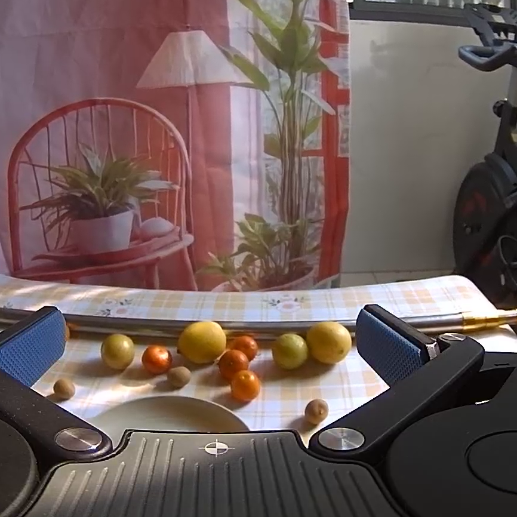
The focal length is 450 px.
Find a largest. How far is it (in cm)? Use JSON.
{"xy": [202, 341], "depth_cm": 55.8}
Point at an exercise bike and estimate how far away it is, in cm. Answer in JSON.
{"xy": [506, 169], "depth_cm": 111.7}
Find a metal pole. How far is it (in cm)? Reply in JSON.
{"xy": [136, 325], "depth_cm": 62.6}
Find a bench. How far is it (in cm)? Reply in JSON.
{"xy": [410, 301], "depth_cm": 67.6}
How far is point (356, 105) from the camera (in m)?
1.53
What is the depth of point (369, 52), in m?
1.47
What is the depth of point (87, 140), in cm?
89.0
